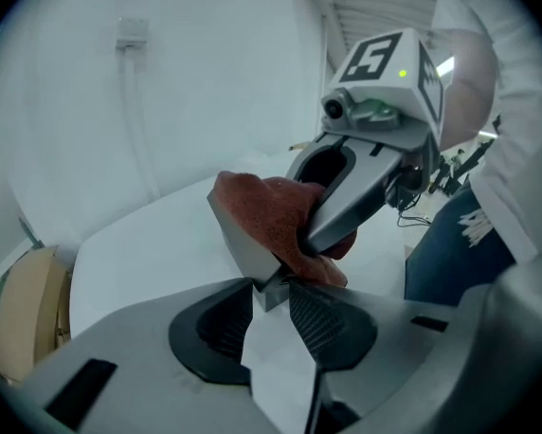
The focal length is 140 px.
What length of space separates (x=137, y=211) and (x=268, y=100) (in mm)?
764

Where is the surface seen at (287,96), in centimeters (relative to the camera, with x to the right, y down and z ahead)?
(10.6, -75.2, 71.9)

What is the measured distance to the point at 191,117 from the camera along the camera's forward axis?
378mm

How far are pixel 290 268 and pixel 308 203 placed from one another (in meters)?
0.052

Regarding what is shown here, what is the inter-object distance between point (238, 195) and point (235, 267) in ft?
0.523

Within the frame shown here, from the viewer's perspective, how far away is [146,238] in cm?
25.0

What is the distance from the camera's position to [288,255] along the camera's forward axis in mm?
102

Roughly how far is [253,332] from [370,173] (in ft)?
0.687

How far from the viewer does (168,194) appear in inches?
16.45

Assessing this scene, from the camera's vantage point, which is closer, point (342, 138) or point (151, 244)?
point (342, 138)

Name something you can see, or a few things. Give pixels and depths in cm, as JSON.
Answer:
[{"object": "cloth", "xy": [285, 212], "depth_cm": 10.3}]

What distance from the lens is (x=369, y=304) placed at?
0.047 meters

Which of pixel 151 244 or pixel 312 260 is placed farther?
pixel 151 244

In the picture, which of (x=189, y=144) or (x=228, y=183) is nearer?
(x=228, y=183)

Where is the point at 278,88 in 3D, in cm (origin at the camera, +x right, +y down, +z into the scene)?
(4.2, -71.9, 62.9)

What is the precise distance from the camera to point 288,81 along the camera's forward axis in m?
0.662

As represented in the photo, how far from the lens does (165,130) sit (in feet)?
1.076

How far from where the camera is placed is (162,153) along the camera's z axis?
35.1 centimetres
